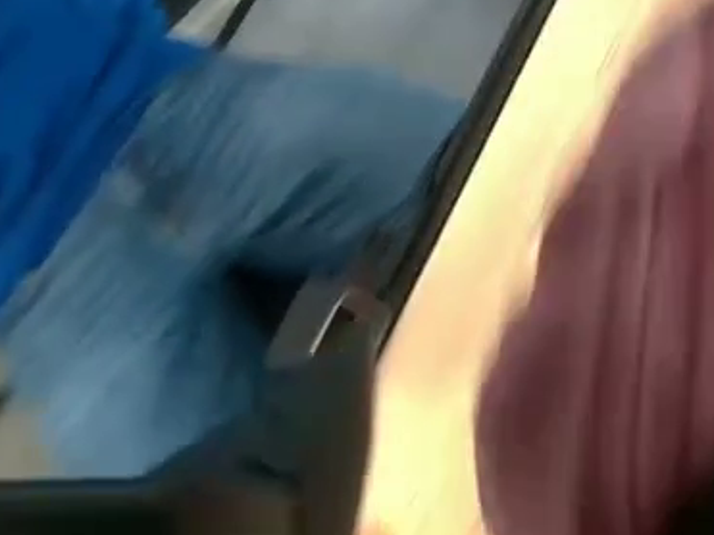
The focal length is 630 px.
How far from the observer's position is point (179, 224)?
577 millimetres

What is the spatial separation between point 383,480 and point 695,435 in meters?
0.269

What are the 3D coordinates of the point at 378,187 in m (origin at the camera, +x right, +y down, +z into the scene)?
(0.019, -0.069, 0.537)

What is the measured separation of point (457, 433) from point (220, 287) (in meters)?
0.337

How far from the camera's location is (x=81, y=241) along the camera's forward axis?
23.10 inches

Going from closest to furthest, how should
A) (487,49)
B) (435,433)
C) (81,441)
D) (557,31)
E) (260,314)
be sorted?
(435,433)
(557,31)
(81,441)
(260,314)
(487,49)

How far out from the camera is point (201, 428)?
0.526 meters

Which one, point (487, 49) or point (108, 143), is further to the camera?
point (487, 49)

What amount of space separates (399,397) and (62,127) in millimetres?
428

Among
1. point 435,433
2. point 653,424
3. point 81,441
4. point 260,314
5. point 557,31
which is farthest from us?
point 260,314

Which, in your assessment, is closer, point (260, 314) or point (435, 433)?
point (435, 433)

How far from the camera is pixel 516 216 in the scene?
0.334m

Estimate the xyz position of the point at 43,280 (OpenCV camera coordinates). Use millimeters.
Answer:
(-283, 10, 594)

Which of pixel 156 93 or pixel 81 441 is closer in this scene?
pixel 81 441

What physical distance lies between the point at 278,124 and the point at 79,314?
0.242 meters

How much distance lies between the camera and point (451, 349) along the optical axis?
0.324 meters

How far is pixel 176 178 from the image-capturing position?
591 millimetres

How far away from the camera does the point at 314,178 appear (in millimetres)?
555

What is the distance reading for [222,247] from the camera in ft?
1.892

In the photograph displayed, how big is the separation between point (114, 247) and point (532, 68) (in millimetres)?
399

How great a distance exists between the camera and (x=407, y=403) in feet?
1.067

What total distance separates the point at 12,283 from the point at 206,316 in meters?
0.189

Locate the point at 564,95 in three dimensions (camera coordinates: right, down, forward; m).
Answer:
(0.120, -0.100, 0.347)
